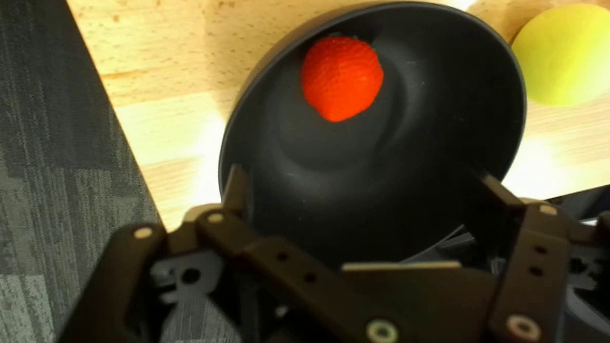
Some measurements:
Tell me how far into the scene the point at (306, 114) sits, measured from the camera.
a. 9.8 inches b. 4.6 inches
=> a. 9.8 inches
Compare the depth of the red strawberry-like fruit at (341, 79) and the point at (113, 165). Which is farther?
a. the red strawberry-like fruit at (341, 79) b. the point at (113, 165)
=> b. the point at (113, 165)
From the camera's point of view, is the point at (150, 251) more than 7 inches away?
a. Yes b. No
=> b. No
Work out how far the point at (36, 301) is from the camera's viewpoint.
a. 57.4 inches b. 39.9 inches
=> a. 57.4 inches
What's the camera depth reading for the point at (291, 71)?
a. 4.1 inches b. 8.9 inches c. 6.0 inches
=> b. 8.9 inches
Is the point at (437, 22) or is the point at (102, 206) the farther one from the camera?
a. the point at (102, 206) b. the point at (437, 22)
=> a. the point at (102, 206)
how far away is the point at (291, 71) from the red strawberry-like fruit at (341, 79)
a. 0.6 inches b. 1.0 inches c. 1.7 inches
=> c. 1.7 inches
